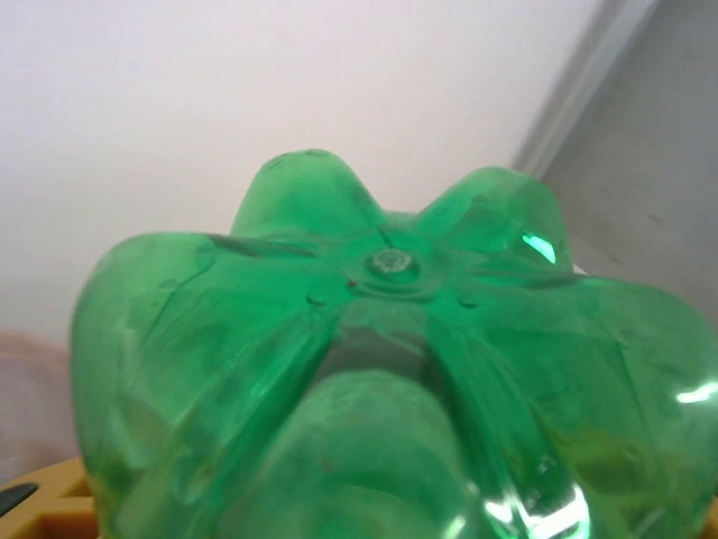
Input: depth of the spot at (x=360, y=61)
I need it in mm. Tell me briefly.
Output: The depth of the spot at (x=360, y=61) is 571 millimeters.
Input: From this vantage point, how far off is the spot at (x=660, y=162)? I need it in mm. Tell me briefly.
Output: In camera coordinates, the spot at (x=660, y=162) has a depth of 755 millimeters.
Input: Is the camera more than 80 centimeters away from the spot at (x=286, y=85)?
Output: No.
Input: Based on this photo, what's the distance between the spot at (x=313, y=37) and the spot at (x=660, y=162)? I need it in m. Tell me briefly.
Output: The straight-line distance between the spot at (x=313, y=37) and the spot at (x=660, y=162) is 0.629 meters.
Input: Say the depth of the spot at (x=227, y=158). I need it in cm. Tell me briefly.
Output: Along the camera's viewing axis, the spot at (x=227, y=158) is 55.6 centimeters out.
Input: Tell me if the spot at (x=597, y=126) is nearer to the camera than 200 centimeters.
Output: Yes.
